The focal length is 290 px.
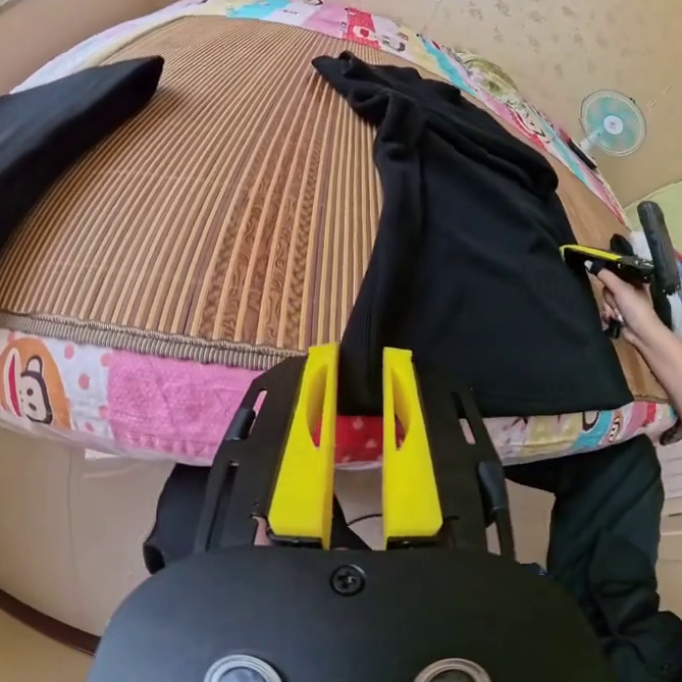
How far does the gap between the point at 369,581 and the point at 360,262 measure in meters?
0.224

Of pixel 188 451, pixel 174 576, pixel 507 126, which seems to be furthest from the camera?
pixel 507 126

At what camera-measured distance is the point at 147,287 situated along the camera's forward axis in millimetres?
173

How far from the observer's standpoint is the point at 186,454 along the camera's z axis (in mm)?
170

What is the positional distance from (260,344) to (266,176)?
0.170 metres

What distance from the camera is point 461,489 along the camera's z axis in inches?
2.56

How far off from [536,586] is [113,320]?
0.234 m

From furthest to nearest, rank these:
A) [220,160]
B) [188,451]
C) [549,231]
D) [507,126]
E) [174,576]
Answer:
1. [507,126]
2. [549,231]
3. [220,160]
4. [188,451]
5. [174,576]

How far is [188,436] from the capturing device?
0.543 ft

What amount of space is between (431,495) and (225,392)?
14.4 centimetres

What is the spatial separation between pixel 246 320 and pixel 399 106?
1.056 feet

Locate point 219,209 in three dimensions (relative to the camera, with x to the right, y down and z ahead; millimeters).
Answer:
(-102, -109, 216)

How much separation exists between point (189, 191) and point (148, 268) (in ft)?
0.277

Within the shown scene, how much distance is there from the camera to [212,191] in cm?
22.0

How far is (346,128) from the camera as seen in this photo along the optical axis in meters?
0.320

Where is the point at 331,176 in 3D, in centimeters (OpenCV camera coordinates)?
(-1.1, -16.9, 27.2)

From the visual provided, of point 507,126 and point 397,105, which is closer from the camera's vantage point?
point 397,105

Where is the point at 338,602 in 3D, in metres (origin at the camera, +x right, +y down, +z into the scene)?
(-0.001, 0.048, 0.039)

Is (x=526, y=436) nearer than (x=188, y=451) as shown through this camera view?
No

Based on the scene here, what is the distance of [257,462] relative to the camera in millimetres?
75

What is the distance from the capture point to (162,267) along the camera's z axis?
18.2cm

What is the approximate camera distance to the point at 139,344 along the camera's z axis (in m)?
0.159
